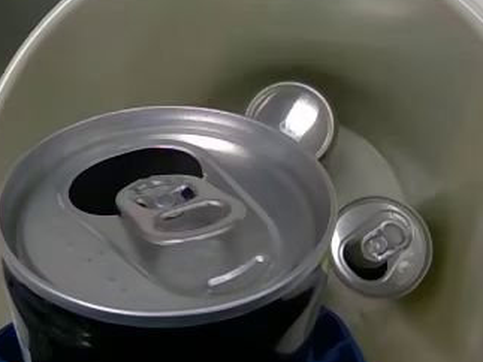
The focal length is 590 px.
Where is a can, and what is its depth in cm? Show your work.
Position in the image: (367, 246)
Endpoints: (381, 198), (381, 296)
Span in the image = 296 − 198 = 98 px
Physical span ≈ 5.1 cm
Distance from the camera = focal length × physical span ÷ span in the image = 590 × 5.1 ÷ 98 = 30.7 cm
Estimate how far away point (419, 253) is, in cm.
29.8
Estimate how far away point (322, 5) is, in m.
0.266
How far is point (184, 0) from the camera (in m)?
0.262
